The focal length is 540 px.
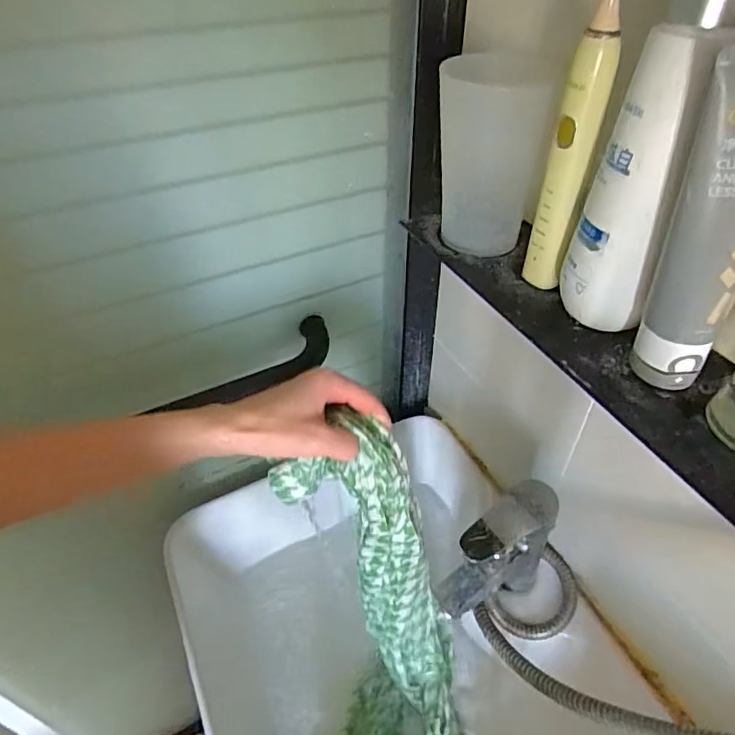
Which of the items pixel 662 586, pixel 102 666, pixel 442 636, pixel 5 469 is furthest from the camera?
pixel 102 666

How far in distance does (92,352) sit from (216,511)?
0.788 ft

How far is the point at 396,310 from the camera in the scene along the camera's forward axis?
59.6 centimetres

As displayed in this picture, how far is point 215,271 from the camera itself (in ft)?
1.518

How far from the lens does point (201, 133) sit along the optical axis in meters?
0.377

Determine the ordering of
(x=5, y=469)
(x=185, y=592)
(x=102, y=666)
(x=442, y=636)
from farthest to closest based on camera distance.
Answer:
(x=102, y=666) > (x=185, y=592) > (x=442, y=636) > (x=5, y=469)

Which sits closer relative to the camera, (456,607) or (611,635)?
(456,607)

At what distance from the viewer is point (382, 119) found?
1.398 ft

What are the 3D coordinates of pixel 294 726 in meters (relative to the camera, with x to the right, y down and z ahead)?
(-0.070, 0.341, 0.542)

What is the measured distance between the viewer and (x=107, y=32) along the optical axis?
0.306m

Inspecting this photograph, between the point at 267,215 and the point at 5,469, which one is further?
the point at 267,215

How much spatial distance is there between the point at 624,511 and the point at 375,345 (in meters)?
0.302

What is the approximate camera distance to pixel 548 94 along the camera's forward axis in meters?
0.288

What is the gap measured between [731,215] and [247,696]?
583 millimetres

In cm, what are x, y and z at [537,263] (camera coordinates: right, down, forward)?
(11.3, -7.0, 35.0)

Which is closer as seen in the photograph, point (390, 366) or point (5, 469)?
point (5, 469)

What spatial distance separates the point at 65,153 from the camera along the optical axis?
1.135 ft

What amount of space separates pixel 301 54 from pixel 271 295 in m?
0.214

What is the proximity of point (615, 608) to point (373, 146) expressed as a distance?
0.469 metres

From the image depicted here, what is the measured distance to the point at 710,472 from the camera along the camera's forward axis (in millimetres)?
258

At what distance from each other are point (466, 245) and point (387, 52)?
156 millimetres

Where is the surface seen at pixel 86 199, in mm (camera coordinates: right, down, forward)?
(-195, -117, 372)

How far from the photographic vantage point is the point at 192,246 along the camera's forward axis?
434 millimetres
